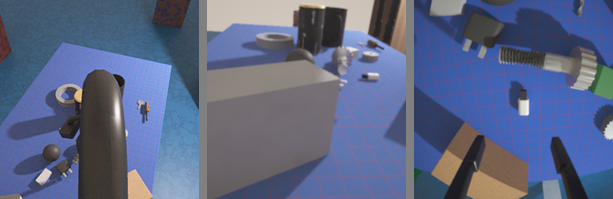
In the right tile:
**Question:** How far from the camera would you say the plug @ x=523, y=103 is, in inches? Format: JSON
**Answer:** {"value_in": 6.8}

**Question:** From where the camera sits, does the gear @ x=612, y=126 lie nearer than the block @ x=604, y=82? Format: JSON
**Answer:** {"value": false}

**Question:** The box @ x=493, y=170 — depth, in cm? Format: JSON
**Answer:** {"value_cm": 16.7}

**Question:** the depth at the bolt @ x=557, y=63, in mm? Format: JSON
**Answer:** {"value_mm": 128}

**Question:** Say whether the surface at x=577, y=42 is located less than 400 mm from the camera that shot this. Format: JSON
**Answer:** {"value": true}

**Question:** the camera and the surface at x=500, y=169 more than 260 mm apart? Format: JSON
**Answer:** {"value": false}

